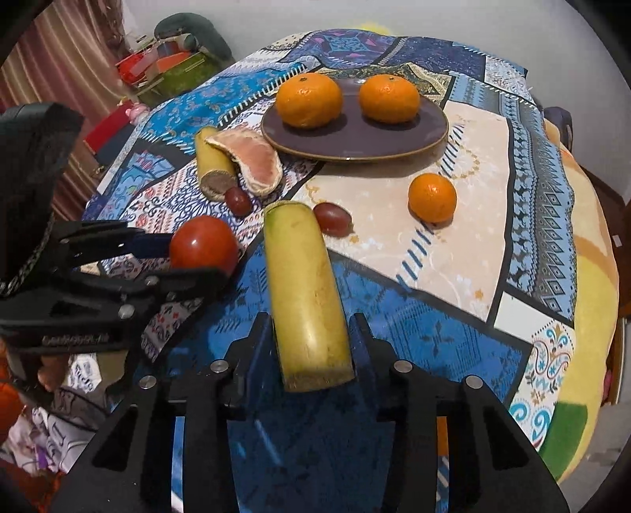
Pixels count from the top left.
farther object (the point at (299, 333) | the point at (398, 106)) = point at (398, 106)
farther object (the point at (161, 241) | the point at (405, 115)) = point at (405, 115)
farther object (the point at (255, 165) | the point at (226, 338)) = point at (255, 165)
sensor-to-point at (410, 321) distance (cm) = 13.1
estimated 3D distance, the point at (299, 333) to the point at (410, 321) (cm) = 6.8
